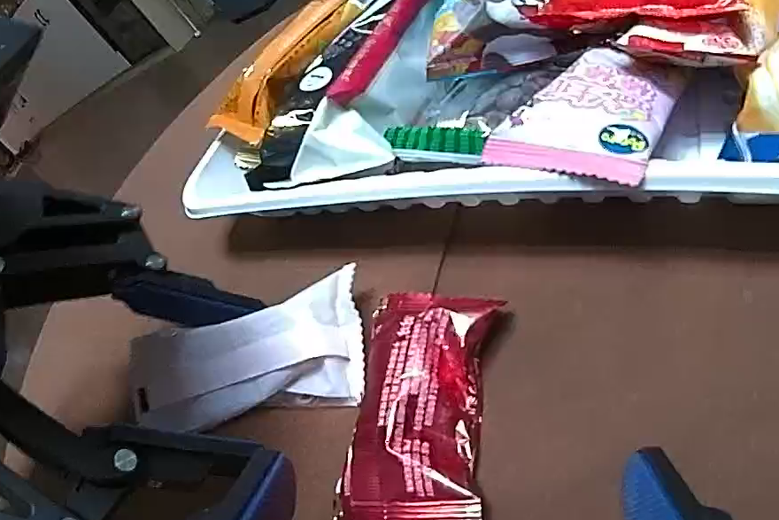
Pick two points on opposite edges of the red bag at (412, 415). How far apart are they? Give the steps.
Real size ≈ 3.5 cm
Edges: (358, 410), (480, 422)
Size in the image = √((480 - 358)² + (422 - 410)²) = 123 px
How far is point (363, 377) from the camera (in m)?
0.163
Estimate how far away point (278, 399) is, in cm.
18.0
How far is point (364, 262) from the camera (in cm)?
19.7
